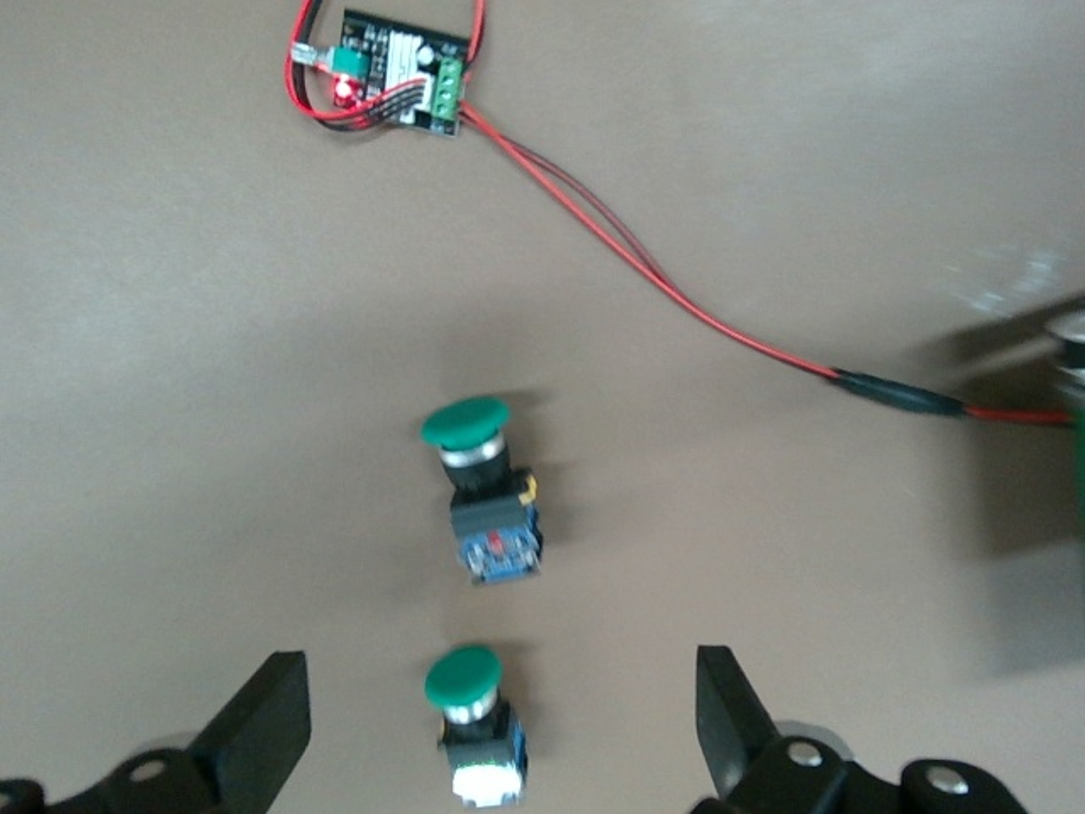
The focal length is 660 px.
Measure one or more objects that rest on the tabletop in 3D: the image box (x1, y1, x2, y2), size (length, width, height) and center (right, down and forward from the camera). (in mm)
1. green push button switch: [420, 397, 510, 451]; [35, 14, 31]; [-32, 6, 284] mm
2. green push button switch: [426, 646, 502, 709]; [35, 11, 34]; [-39, 131, 323] mm

